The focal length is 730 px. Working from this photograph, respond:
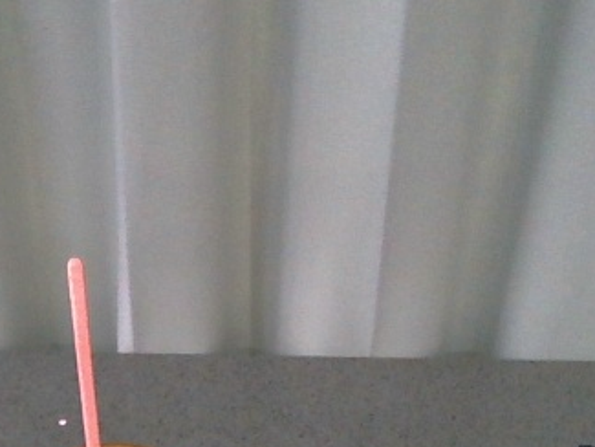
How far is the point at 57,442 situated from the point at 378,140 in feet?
1.069

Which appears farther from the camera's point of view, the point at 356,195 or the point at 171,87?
the point at 356,195

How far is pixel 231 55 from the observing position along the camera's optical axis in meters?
0.541

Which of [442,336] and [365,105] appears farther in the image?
[442,336]

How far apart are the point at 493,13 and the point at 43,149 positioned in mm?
353

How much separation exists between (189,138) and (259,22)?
0.097 metres

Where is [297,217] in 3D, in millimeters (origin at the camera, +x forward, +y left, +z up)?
(600, 1, 5)

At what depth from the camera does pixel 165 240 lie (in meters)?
0.585

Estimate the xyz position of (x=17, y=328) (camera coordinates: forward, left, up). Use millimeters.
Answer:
(630, 254, -94)

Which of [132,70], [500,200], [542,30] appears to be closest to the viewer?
[132,70]

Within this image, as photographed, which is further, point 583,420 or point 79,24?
point 583,420

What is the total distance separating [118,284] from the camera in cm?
60.6

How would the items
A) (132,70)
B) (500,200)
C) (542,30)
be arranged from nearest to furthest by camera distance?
1. (132,70)
2. (542,30)
3. (500,200)

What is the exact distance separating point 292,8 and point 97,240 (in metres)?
0.245

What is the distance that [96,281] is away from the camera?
2.050ft

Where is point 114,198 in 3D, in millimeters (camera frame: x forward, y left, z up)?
(571, 145, 20)

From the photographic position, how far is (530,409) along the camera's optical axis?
59.4cm

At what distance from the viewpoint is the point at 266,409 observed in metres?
0.567

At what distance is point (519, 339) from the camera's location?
2.198 feet

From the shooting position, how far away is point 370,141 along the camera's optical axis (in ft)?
1.832

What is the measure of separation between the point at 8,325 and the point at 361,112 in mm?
355

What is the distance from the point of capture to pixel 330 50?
0.540m

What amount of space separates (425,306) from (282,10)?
0.270 metres
